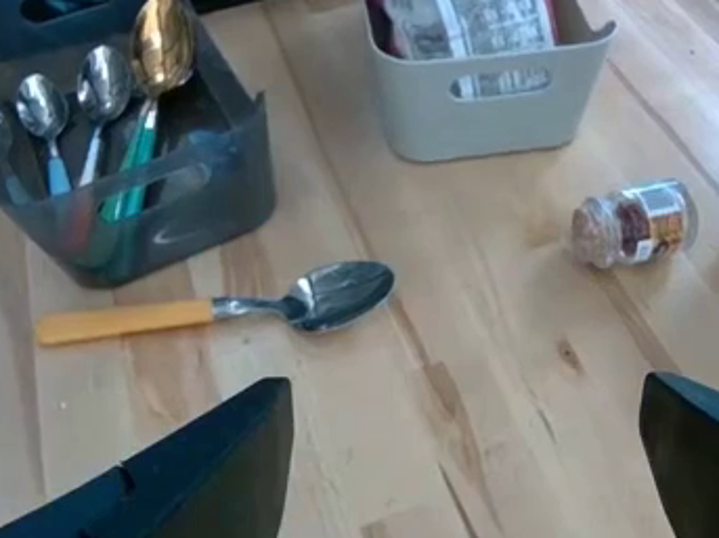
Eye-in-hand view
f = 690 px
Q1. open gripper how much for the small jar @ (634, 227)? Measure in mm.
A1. Around 40 mm across.

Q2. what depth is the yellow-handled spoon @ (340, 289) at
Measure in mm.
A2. 355 mm from the camera.

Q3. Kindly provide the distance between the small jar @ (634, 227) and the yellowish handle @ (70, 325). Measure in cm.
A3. Around 29.9 cm.

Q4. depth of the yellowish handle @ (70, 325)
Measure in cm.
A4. 35.7 cm or so.

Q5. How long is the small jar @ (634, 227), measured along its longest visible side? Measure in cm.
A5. I make the small jar @ (634, 227) about 6.3 cm.

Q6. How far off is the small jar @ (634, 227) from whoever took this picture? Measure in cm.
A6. Roughly 35.3 cm.

